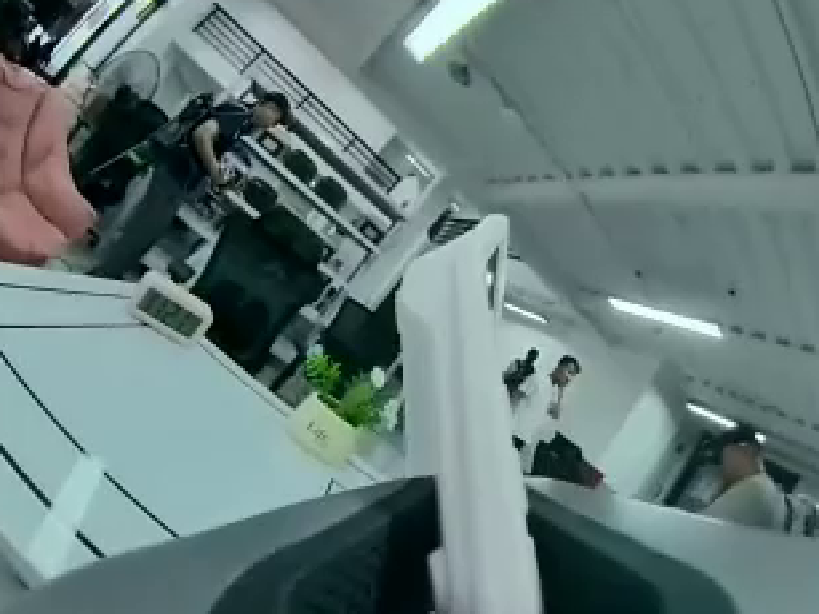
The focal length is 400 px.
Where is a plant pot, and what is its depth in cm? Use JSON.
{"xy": [321, 431], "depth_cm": 63.3}
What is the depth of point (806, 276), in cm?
230.3
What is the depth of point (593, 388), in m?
5.019
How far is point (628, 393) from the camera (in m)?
4.925
